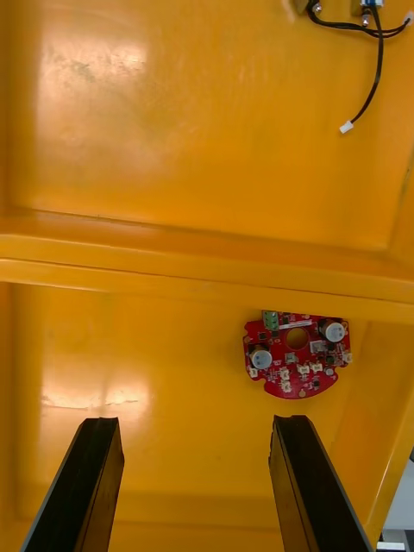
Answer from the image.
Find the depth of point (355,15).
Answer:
I'd estimate 22.8 centimeters.
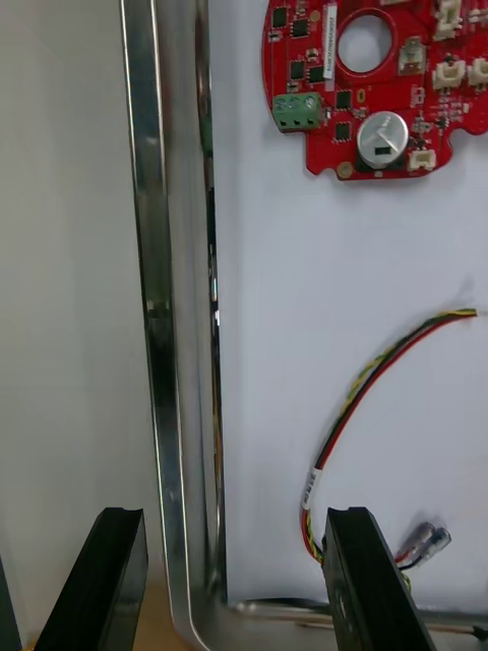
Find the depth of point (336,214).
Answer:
I'd estimate 15.9 centimeters.
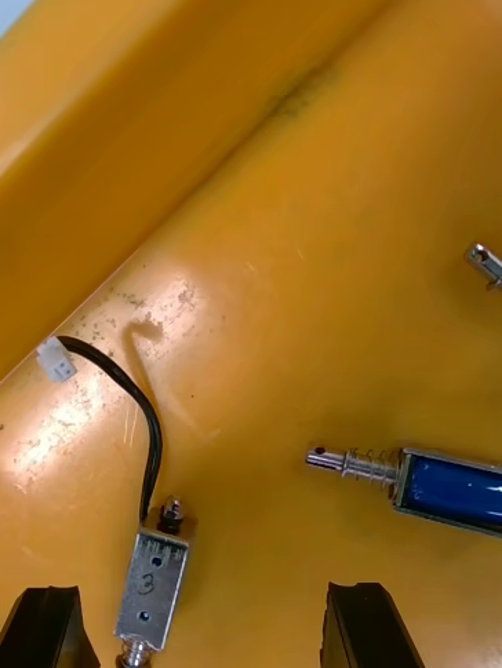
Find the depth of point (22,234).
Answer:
I'd estimate 9.1 centimeters.
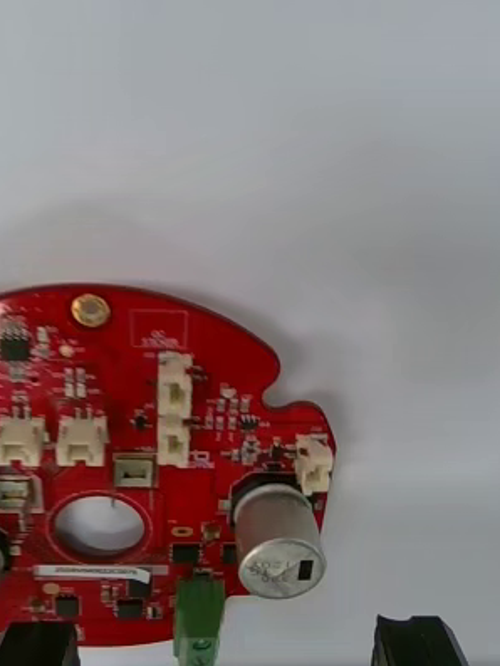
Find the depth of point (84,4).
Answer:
I'd estimate 10.8 centimeters.
